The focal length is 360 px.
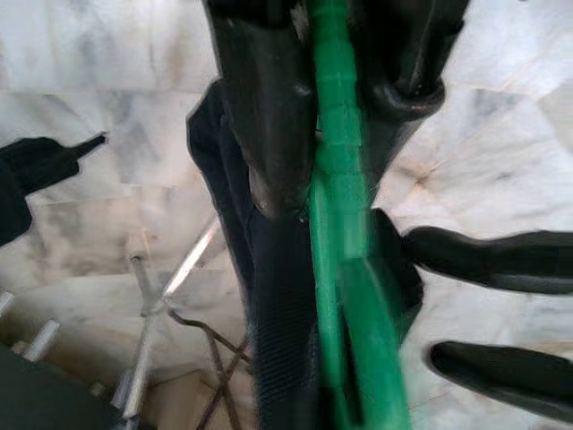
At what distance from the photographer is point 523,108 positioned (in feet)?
2.768

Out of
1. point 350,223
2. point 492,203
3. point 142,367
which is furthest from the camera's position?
point 492,203

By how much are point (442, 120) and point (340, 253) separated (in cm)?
92.2

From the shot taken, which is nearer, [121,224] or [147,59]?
[147,59]

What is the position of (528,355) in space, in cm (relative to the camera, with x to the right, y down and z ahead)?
(9.0, 4.9, 13.2)

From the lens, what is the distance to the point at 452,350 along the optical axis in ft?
0.492

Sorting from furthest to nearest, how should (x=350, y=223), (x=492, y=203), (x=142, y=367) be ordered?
(x=492, y=203) > (x=142, y=367) > (x=350, y=223)

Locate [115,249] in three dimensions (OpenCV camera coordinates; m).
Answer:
(-0.569, 0.085, 1.168)

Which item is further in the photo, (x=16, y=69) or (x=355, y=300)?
(x=16, y=69)

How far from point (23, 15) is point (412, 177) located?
988 mm

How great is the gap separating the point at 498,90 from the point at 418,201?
33.2 centimetres

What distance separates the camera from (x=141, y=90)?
0.849 m

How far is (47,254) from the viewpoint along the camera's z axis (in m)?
1.199

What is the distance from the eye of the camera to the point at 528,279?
12.3 centimetres

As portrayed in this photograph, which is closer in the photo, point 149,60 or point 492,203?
point 149,60

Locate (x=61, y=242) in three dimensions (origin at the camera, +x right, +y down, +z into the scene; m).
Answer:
(-0.746, 0.061, 1.159)

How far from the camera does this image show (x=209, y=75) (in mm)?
825

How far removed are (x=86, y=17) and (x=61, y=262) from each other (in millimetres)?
815

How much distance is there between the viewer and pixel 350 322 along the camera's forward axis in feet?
0.207

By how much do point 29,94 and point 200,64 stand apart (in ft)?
1.464

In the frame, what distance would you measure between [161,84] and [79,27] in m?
0.200

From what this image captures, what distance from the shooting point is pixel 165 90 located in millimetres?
848

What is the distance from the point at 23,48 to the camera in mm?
804
